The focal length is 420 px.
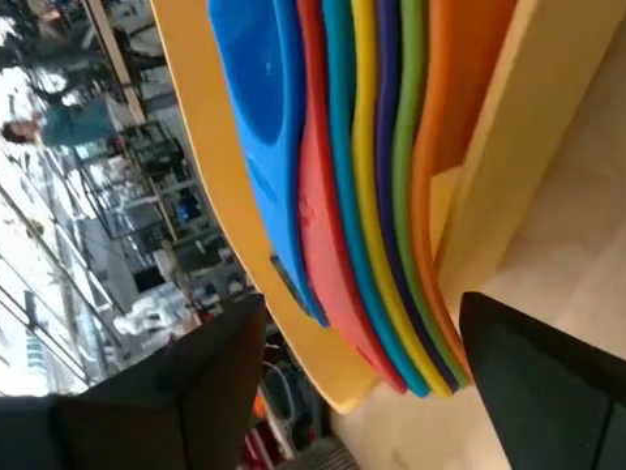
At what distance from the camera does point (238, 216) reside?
218 mm

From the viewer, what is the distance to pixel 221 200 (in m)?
0.219

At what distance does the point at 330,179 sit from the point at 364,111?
1.6 centimetres

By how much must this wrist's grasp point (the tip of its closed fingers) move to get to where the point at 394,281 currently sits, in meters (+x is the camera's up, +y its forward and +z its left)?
(0.009, -0.014, -0.006)

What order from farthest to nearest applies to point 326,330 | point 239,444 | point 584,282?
point 326,330, point 584,282, point 239,444

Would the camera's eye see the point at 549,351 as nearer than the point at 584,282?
Yes

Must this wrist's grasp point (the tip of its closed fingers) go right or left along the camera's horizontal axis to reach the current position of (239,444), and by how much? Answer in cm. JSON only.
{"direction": "left", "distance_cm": 2.7}

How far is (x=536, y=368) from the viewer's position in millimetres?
73

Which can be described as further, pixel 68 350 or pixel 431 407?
pixel 68 350

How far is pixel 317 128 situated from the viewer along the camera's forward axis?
0.278ft

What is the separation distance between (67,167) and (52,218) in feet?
1.581

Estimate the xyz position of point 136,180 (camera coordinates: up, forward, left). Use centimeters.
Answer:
(50.8, 398.3, 165.8)

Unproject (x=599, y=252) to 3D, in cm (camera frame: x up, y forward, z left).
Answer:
(-0.5, 12.8, -8.8)

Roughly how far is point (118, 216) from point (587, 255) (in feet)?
14.269

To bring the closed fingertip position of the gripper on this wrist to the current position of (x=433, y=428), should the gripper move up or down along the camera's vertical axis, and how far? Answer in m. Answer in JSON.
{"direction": "down", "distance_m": 0.116}

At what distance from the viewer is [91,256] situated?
4.047m

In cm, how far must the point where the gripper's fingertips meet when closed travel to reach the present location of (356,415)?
40.3

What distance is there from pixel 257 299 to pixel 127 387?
4.4 cm

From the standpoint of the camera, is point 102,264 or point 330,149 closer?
point 330,149

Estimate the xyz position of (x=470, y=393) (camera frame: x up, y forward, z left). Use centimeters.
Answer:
(-8.7, 22.9, -8.7)

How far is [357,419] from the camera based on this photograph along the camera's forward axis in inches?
18.43

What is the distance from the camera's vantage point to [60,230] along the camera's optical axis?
3.869m

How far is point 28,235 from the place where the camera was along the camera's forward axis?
3736 millimetres

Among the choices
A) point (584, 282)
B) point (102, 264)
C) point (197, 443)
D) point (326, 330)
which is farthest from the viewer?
point (102, 264)

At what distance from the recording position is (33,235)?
3.753 meters

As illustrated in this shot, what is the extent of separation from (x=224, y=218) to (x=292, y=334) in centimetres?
7.5

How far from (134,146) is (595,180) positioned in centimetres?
399.0
